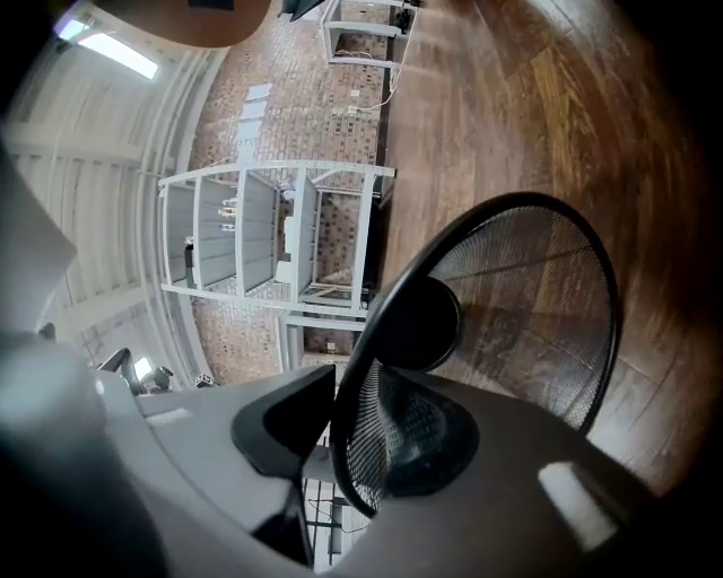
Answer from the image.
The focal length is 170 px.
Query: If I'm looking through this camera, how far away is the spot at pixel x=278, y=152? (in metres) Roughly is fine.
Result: 1.31 metres
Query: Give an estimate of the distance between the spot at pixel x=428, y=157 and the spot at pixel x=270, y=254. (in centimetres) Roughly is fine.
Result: 153 centimetres
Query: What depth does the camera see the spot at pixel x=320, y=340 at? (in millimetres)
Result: 1857 millimetres
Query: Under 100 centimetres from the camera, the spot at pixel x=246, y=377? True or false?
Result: false
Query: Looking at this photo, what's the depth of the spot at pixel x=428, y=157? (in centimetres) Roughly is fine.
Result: 48 centimetres
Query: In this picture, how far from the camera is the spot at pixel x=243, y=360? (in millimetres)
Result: 1962 millimetres
